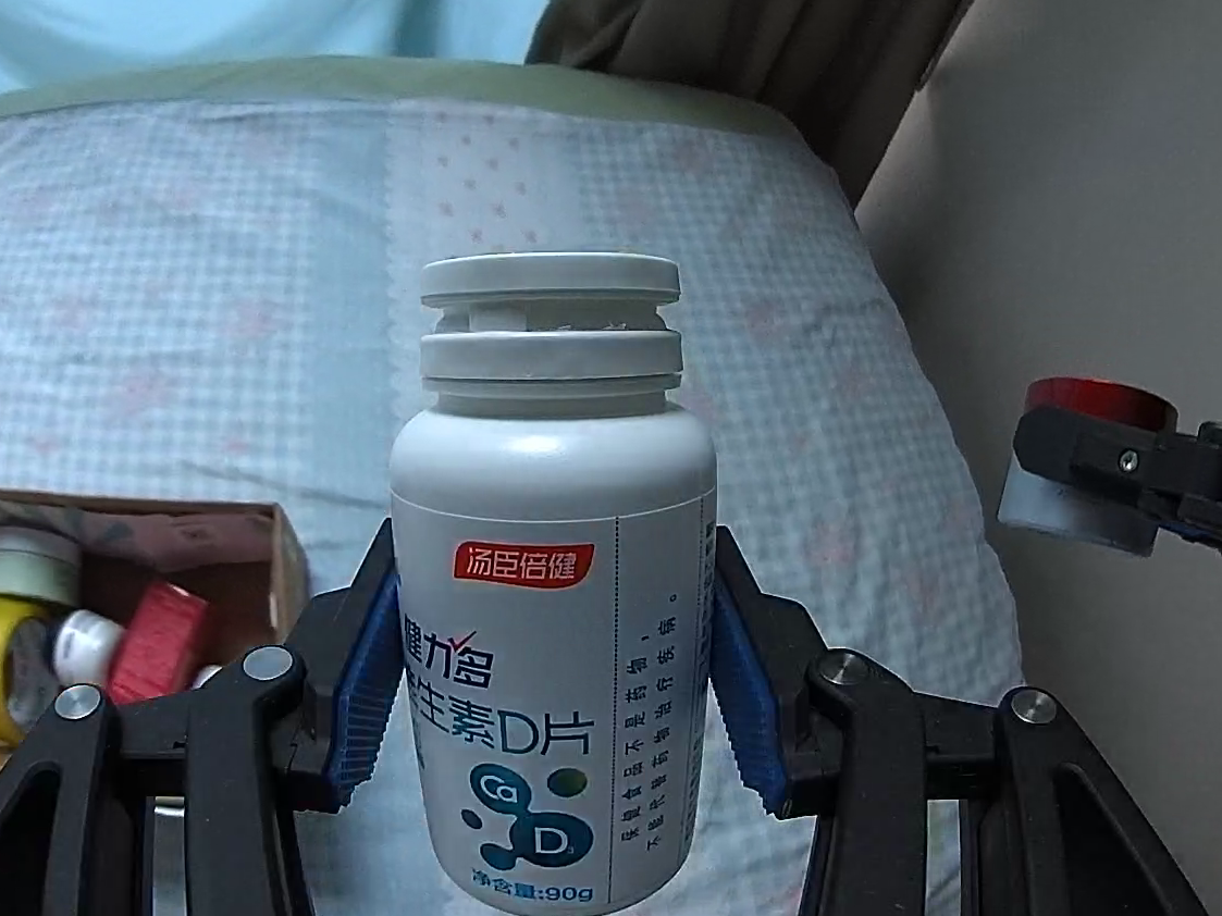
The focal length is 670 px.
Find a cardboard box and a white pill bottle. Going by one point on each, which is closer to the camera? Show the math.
Cardboard box: pixel (234, 556), depth ≈ 36.7 cm
White pill bottle: pixel (555, 492), depth ≈ 7.1 cm
Depths: 7.1 < 36.7
Answer: white pill bottle
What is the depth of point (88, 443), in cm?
39.3
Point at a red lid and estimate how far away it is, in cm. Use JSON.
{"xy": [1099, 398], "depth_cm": 14.3}
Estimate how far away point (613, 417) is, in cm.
7.8
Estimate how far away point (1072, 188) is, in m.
0.530
